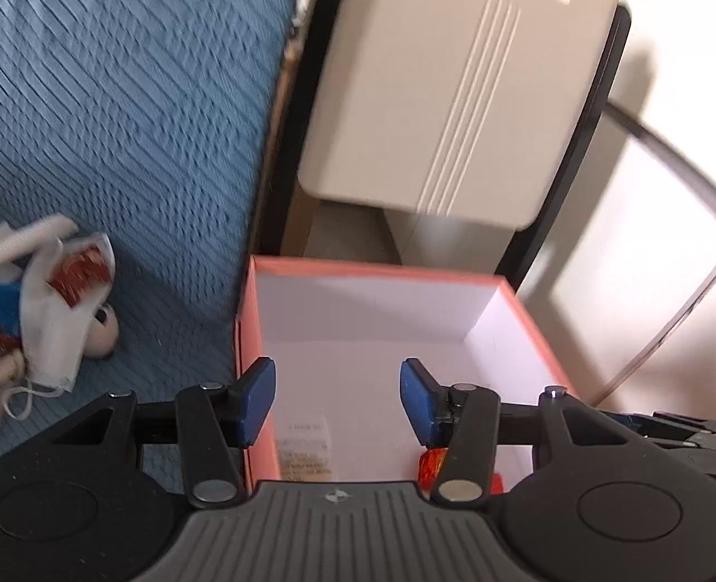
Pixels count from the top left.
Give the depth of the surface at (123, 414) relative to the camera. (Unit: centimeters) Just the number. 8.0
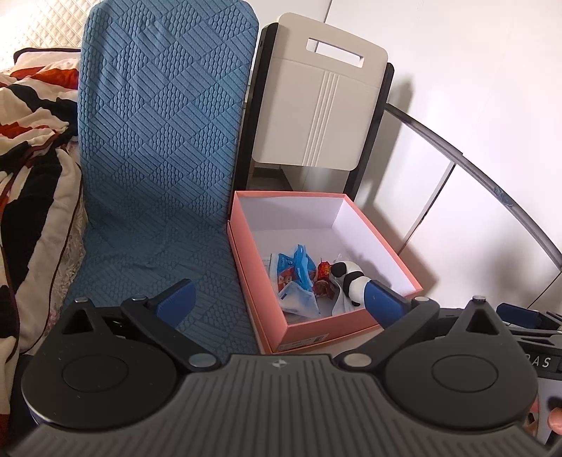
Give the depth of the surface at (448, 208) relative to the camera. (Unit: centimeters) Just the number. 54.1
